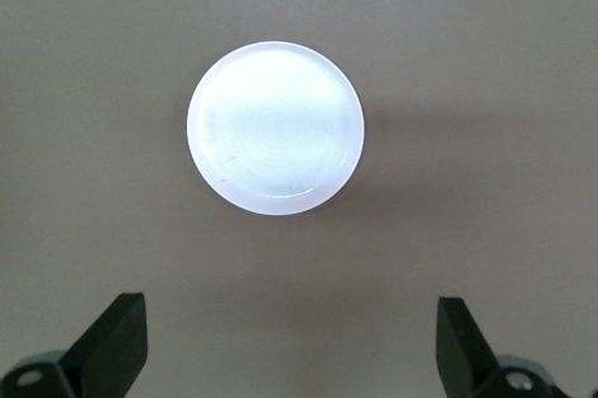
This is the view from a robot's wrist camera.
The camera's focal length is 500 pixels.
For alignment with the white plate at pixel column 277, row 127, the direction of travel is left.
